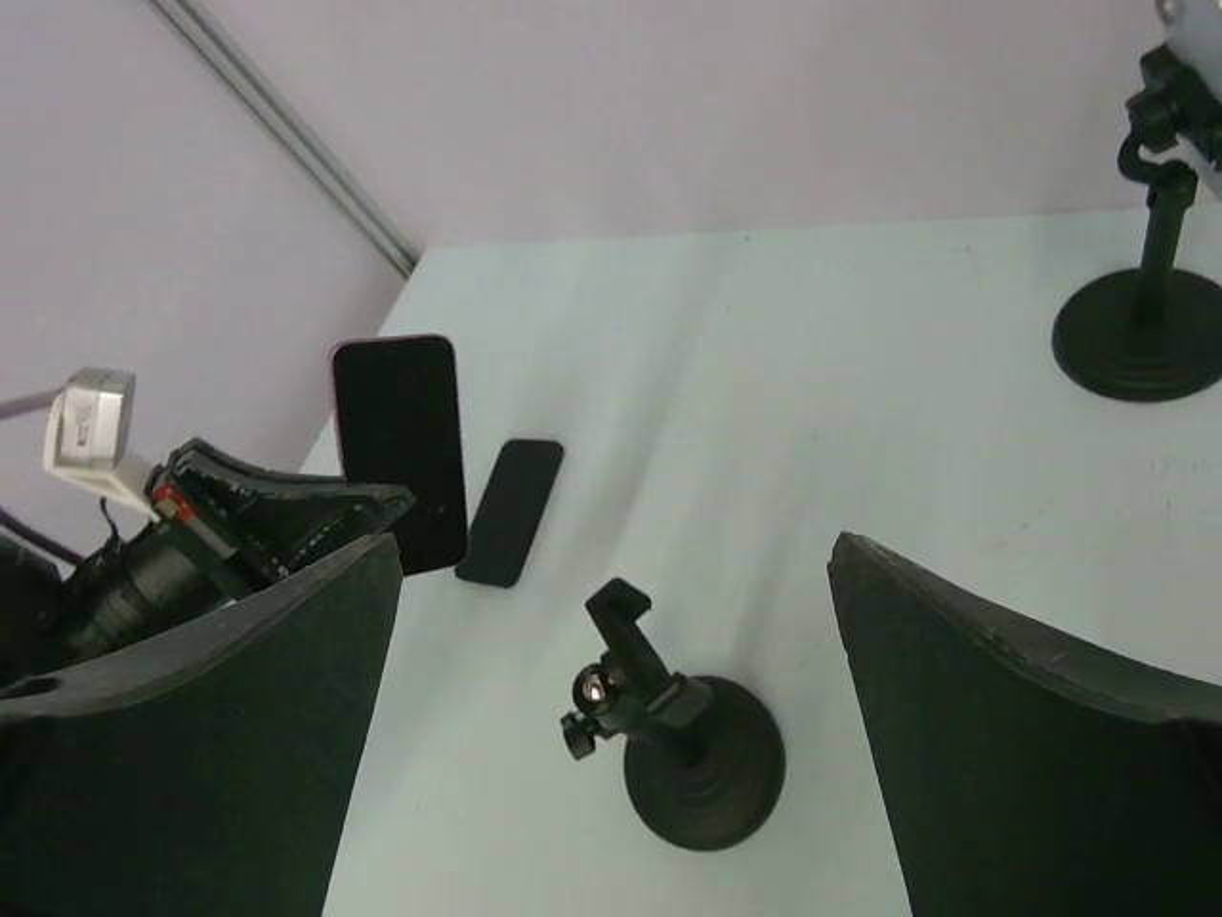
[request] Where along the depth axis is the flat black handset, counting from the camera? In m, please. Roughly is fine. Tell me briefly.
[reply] Somewhere near 0.70 m.
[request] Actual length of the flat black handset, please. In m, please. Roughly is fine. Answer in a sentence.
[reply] It measures roughly 0.15 m.
